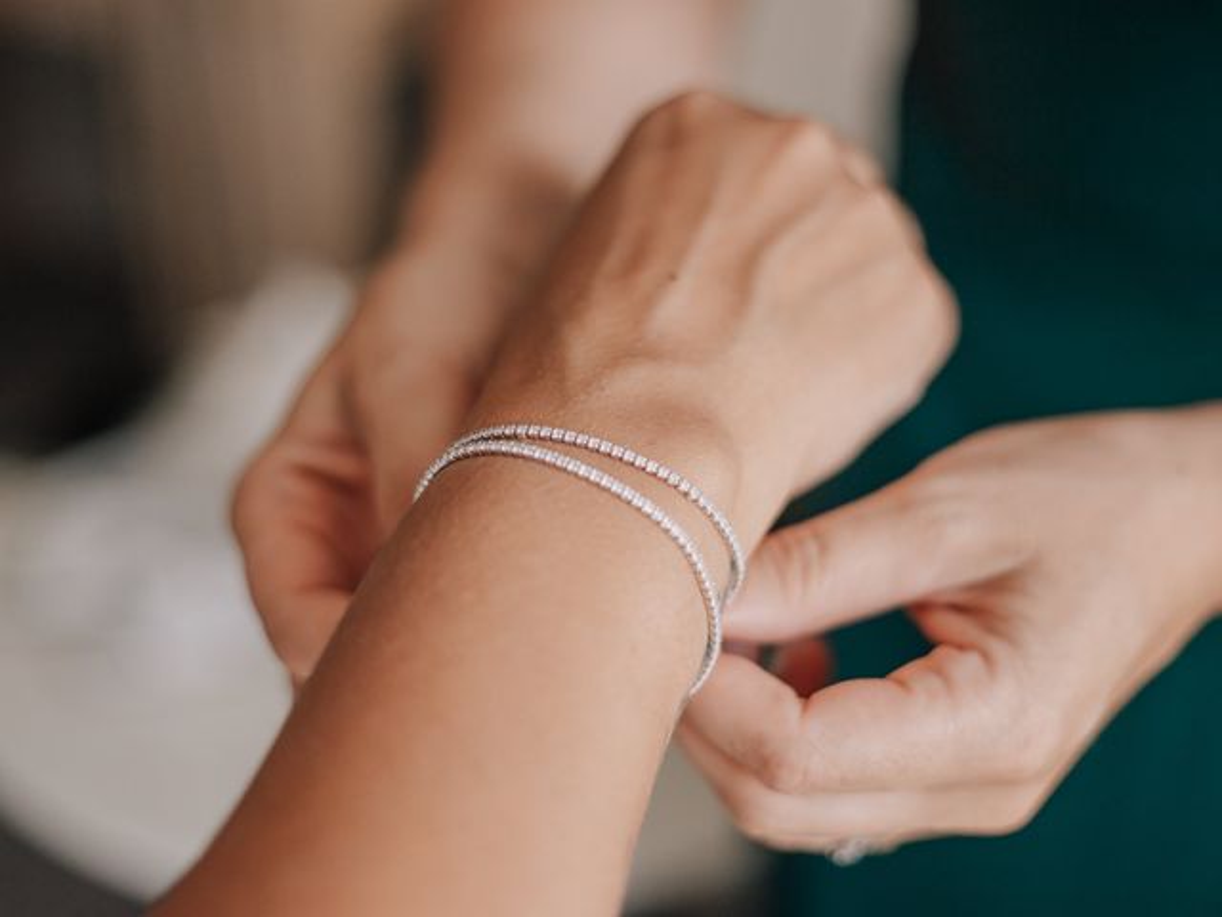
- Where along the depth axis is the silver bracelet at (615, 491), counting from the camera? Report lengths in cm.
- Somewhere near 37.3cm.
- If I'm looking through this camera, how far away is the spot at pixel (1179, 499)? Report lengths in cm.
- 44.5cm or so.
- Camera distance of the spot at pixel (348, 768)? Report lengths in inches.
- That's 13.4in.
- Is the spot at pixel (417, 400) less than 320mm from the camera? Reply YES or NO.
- NO.
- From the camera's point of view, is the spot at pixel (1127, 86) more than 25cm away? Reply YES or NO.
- YES.
